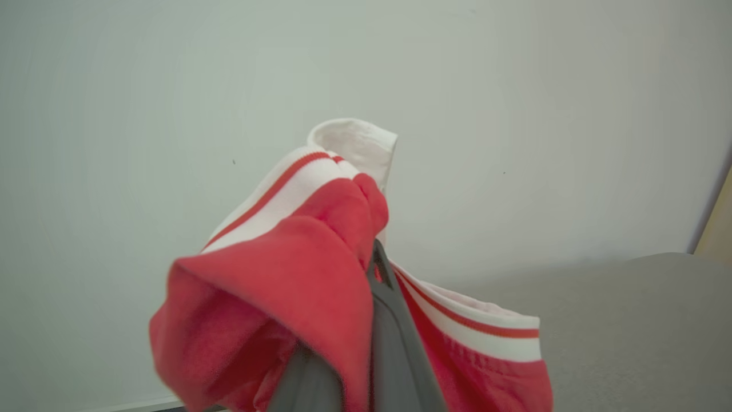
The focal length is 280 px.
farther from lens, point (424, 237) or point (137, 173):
point (424, 237)
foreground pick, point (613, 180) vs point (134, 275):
point (134, 275)
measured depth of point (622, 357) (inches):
14.5
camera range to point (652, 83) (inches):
21.5
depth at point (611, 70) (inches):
20.5
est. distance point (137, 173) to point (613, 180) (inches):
37.5
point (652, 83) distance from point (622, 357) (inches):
22.6
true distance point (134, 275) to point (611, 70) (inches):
38.9
